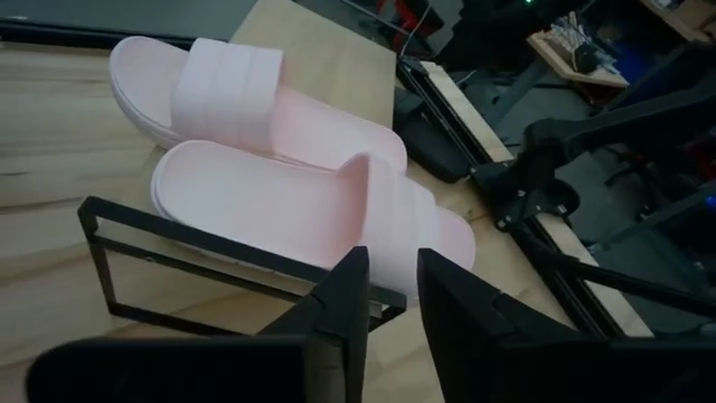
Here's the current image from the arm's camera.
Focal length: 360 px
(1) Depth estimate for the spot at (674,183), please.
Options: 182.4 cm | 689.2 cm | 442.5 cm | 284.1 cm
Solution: 284.1 cm
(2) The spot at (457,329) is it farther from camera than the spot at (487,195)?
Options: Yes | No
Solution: No
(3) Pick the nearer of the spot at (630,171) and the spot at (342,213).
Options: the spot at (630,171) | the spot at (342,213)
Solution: the spot at (342,213)
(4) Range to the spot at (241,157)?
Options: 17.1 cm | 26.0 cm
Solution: 26.0 cm
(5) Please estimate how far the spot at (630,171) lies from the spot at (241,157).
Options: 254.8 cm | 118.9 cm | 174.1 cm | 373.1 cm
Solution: 373.1 cm
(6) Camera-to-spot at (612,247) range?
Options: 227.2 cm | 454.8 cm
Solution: 227.2 cm
